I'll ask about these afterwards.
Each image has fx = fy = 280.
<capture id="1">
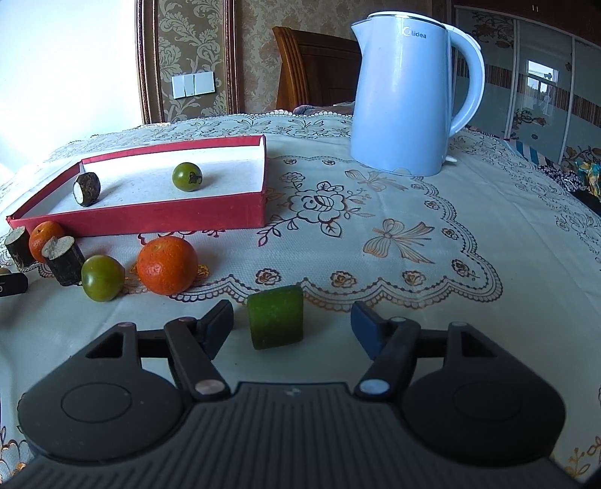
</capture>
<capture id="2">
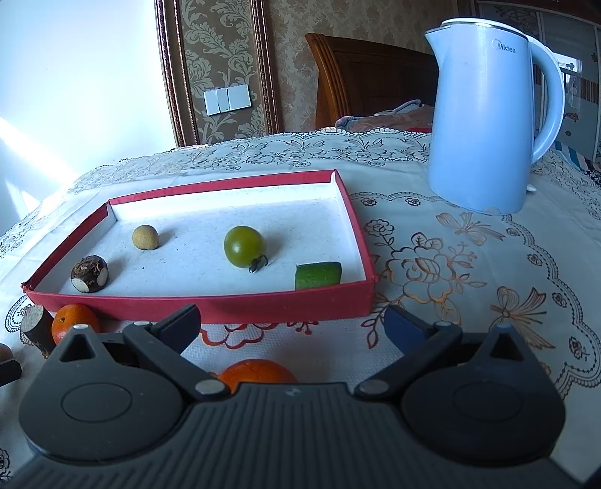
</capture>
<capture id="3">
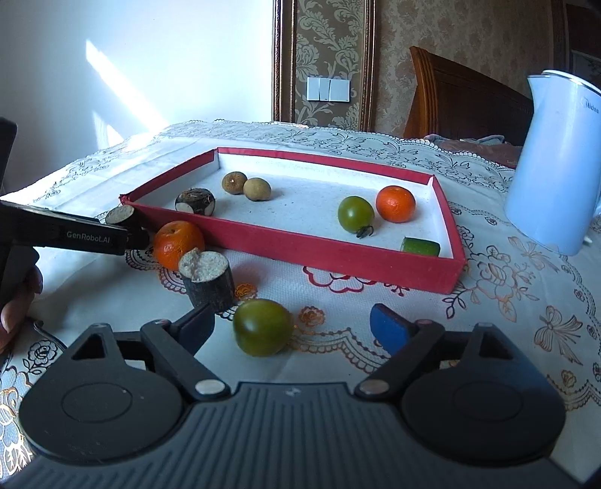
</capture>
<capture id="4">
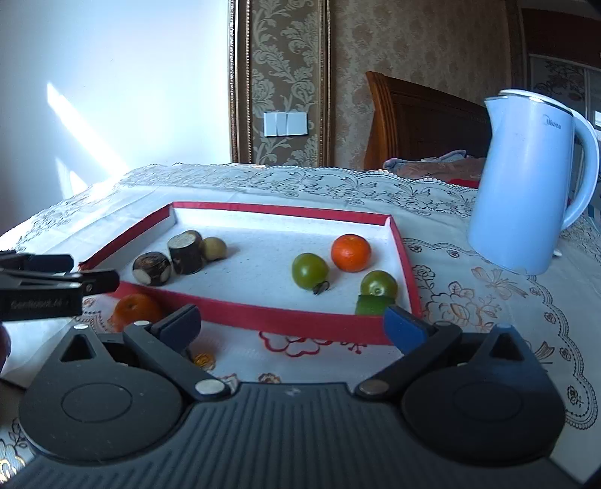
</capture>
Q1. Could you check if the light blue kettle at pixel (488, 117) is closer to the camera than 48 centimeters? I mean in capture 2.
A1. Yes.

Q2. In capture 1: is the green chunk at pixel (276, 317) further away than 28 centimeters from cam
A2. No.

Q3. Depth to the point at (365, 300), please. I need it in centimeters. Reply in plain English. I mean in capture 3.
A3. It's 19.3 centimeters away.

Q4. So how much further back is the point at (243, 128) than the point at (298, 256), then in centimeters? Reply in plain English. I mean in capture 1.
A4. That's about 35.1 centimeters.

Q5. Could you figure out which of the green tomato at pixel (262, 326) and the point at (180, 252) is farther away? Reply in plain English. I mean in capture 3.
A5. That's the point at (180, 252).

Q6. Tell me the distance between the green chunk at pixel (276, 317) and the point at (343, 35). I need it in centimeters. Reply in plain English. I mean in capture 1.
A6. About 173.7 centimeters apart.

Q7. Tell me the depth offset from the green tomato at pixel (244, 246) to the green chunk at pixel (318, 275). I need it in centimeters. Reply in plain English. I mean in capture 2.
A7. Around -4.4 centimeters, I think.

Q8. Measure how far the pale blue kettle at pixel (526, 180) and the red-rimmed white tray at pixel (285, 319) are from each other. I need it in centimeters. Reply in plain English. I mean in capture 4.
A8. My estimate is 32.2 centimeters.

